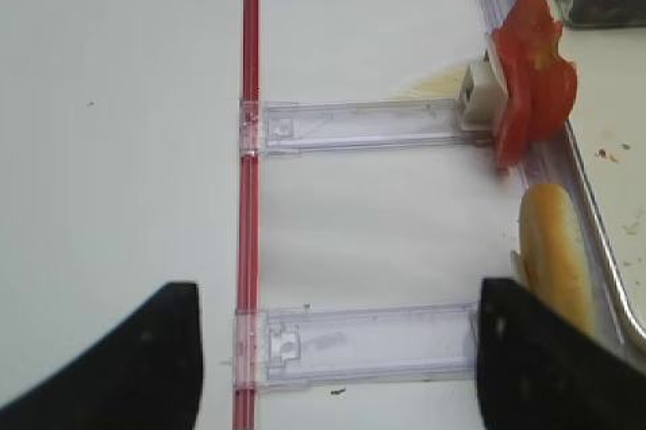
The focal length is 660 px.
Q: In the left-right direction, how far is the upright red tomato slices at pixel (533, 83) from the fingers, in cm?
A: The horizontal offset in the image from the tool tip to the upright red tomato slices at pixel (533, 83) is 11.1 cm right.
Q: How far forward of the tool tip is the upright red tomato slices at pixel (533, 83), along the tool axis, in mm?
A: The upright red tomato slices at pixel (533, 83) lies ahead of the gripper tips, along the gripper axis, by 258 mm.
